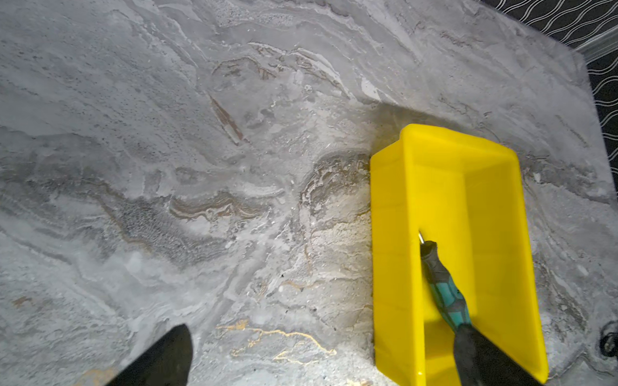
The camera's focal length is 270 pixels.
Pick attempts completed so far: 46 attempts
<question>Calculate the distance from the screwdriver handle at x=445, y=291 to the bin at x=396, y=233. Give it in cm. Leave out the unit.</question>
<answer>10.3</answer>
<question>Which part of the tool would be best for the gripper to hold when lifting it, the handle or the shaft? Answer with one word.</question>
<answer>Handle</answer>
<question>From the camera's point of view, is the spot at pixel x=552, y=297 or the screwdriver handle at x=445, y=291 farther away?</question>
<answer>spot at pixel x=552, y=297</answer>
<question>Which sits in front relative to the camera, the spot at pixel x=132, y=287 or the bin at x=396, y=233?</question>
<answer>spot at pixel x=132, y=287</answer>
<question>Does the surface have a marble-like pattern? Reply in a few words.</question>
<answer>Yes, it does.</answer>
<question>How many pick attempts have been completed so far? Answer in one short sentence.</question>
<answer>46 attempts have been completed so far.</answer>
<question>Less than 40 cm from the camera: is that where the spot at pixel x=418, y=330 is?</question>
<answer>yes</answer>
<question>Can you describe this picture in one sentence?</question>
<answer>A yellow open-topped box with a teal and black handled tool inside sits on a grey marble-patterned surface, with dark gripper tips at the bottom edge.</answer>
